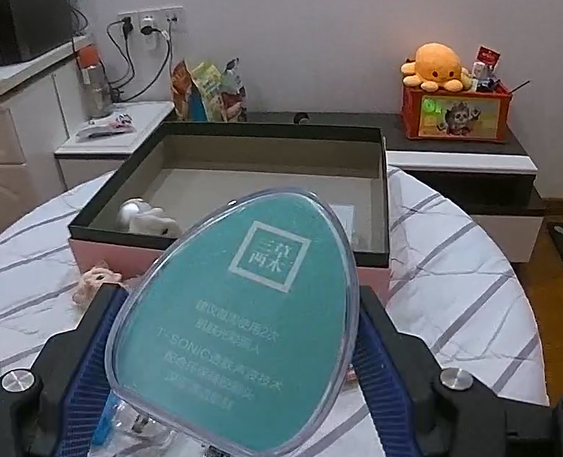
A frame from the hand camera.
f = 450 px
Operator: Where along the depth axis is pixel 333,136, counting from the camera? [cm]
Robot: 52.6 cm.
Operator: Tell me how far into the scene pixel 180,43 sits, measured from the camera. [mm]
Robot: 1416 mm.
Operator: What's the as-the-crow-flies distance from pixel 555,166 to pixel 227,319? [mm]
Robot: 1783 mm.
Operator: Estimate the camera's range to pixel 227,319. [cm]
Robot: 9.7 cm.
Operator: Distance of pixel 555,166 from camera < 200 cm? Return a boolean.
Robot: True
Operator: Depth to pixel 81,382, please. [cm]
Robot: 7.6 cm.
